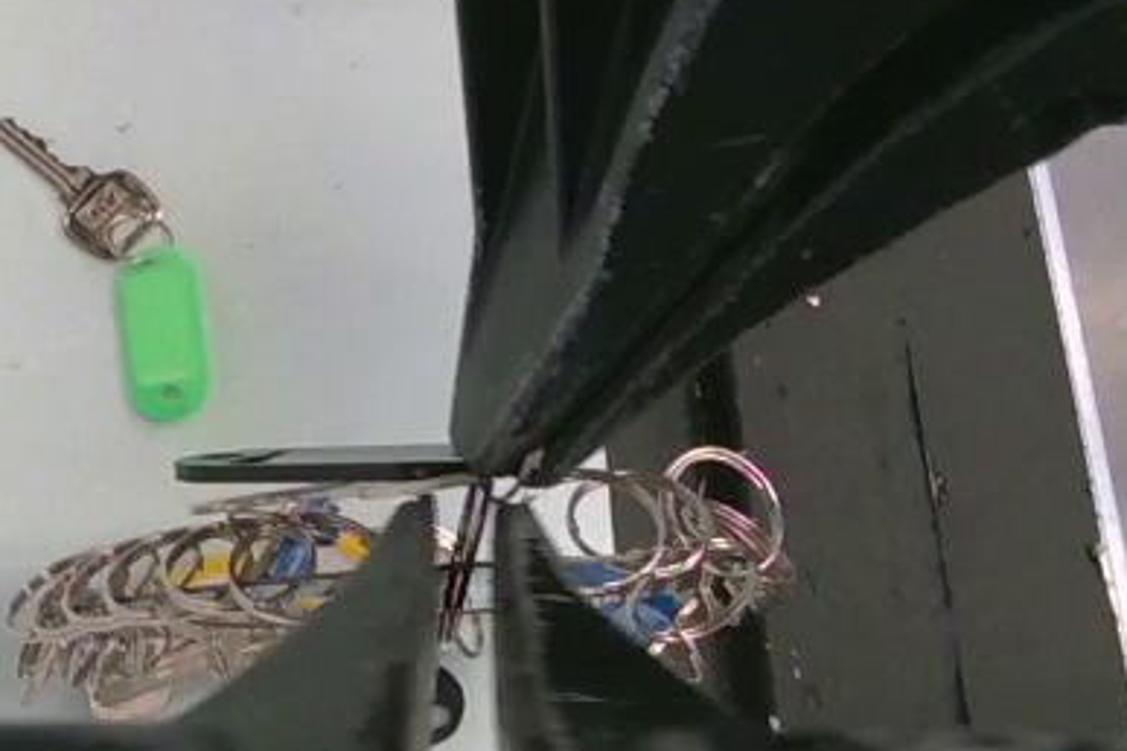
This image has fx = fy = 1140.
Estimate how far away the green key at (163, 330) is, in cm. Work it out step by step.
True size ≈ 4.8 cm
Edges: (154, 249), (173, 419)
Apparent size = sqrt((173 - 154)^2 + (419 - 249)^2) = 171 px
Depth = focal length * true size / apparent size = 1140 * 4.8 / 171 = 32.0 cm
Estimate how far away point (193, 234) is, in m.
0.32
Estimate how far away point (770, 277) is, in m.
0.11
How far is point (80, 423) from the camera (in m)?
0.30
